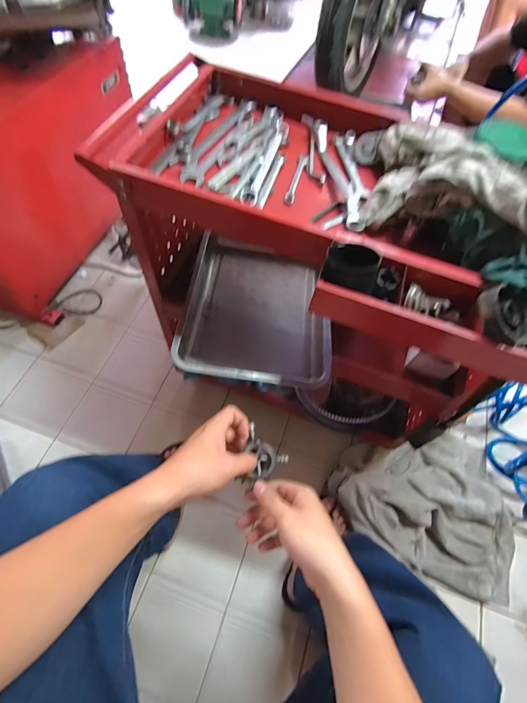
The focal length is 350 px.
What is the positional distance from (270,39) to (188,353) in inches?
89.92

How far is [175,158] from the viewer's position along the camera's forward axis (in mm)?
571

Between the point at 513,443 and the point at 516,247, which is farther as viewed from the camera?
the point at 513,443

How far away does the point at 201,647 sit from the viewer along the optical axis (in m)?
0.776

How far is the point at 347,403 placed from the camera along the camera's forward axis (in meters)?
0.953

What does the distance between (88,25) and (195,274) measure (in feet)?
2.449

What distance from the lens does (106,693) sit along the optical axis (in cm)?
36.2

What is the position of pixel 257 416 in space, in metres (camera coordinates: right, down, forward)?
(-0.017, 0.179, 0.971)

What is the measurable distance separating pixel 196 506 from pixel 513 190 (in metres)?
0.896

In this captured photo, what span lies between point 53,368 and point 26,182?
54.5cm

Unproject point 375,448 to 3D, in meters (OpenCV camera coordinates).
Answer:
(0.305, 0.264, 0.953)

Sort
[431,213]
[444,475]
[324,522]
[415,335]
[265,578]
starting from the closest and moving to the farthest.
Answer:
[324,522], [431,213], [415,335], [265,578], [444,475]

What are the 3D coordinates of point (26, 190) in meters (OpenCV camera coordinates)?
(-0.691, -0.471, 1.026)

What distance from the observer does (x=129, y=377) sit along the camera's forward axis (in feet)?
3.585

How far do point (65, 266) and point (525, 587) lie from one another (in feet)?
5.361

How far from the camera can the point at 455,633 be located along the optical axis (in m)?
0.404

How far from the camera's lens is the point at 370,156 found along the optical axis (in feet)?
1.953

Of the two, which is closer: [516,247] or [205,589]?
[516,247]

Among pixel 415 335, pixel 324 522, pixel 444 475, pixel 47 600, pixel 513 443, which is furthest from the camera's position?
pixel 513 443

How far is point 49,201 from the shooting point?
110.5 cm

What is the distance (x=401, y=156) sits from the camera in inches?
21.55

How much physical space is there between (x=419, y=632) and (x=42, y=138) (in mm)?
1353

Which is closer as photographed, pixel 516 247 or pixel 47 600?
pixel 47 600
